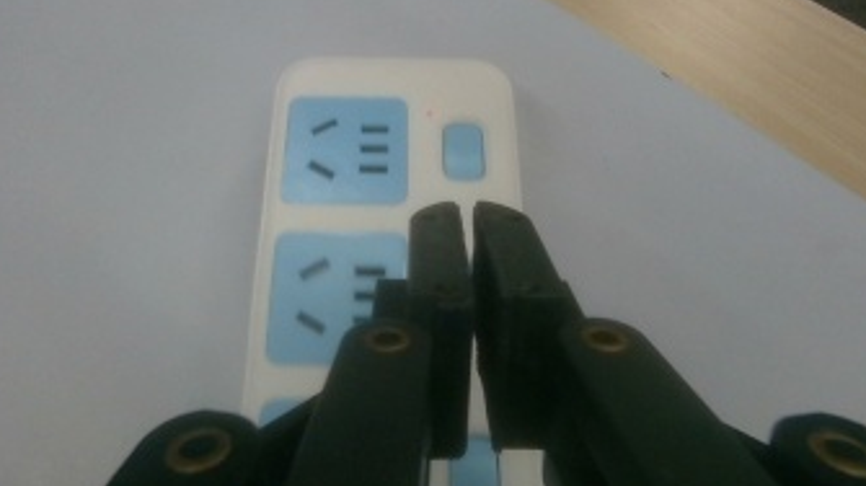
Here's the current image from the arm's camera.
### If objects are stored in an array ordered by image column, with index 0 at the left, which gets the last index: the wooden strip at (707, 19) or the power strip at (339, 148)?
the wooden strip

### Nudge the power strip at (339, 148) a little rightward in the picture: are the wooden strip at (707, 19) and the power strip at (339, 148) then closer together or further apart?
closer together

